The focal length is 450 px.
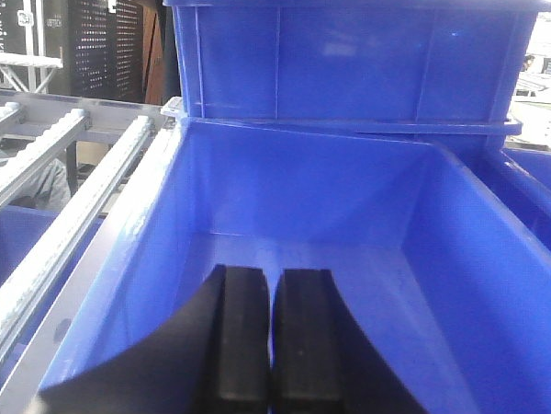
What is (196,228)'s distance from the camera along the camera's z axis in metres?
0.638

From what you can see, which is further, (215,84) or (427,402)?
(215,84)

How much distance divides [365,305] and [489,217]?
0.597 ft

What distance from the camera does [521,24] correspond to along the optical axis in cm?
54.2

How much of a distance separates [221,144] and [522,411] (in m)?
0.406

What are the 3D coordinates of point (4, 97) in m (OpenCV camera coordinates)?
(-0.596, -0.239, 0.978)

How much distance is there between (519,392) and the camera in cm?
38.1

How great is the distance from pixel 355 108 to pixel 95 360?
45.2 cm

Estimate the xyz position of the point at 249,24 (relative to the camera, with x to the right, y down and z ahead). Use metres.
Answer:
(-0.031, -0.217, 0.534)

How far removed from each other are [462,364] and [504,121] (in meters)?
0.321

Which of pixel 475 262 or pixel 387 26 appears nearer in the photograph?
pixel 475 262

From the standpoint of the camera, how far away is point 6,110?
0.950 meters

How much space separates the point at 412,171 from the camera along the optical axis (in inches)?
23.23

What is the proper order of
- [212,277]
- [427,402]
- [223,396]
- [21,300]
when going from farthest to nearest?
[21,300], [427,402], [212,277], [223,396]

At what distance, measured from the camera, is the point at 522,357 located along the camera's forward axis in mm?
380

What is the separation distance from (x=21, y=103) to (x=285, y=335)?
1.085 meters

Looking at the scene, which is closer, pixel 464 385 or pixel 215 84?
pixel 464 385

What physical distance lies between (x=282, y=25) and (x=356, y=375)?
1.699ft

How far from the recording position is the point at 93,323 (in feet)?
0.846

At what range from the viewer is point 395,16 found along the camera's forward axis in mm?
532

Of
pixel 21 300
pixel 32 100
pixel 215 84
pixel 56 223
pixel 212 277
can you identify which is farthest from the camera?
pixel 32 100

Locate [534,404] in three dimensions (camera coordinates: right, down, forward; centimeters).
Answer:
(19.9, 15.2, 36.3)

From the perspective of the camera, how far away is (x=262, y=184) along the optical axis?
60.1 centimetres
